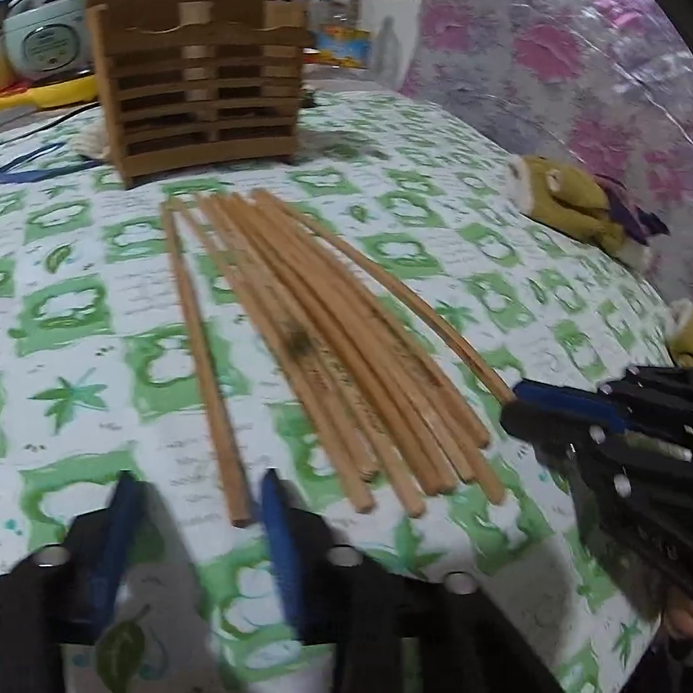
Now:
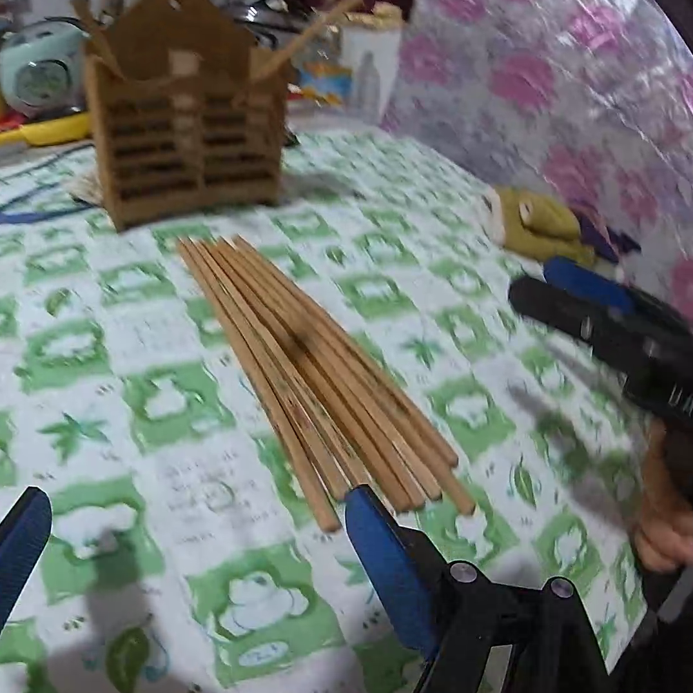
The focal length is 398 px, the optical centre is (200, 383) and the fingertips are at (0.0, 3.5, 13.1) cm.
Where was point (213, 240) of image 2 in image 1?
[226, 193]
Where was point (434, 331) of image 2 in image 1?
[465, 296]
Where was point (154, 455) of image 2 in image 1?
[157, 424]
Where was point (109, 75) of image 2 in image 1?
[114, 26]
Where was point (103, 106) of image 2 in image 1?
[108, 56]
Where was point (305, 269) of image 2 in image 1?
[325, 225]
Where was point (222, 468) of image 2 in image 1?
[233, 440]
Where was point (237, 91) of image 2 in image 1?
[252, 42]
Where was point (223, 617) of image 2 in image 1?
[229, 611]
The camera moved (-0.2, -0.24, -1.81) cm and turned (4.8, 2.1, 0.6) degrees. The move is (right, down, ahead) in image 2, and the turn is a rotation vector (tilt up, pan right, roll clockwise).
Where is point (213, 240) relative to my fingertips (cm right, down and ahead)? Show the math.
Match in image 1: (226, 193)
Lens distortion: too large to triangulate
Depth by eye ~ 27.1 cm
Right of the camera ~ 0.9 cm
Down from the camera ~ -10.2 cm
From the fingertips = (right, down, depth) - fingertips = (0.9, -10.2, 27.1) - (0.0, 3.5, 13.1) = (0.9, -13.7, 14.0) cm
Between the fingers? no
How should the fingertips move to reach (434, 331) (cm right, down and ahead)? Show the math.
Match in image 1: (465, 296)
Lens distortion: too large to triangulate
Depth by eye ~ 20.8 cm
Right of the camera ~ 14.1 cm
Down from the camera ~ -3.1 cm
From the fingertips = (right, down, depth) - fingertips = (14.1, -3.1, 20.8) - (0.0, 3.5, 13.1) = (14.1, -6.6, 7.7) cm
Between the fingers? no
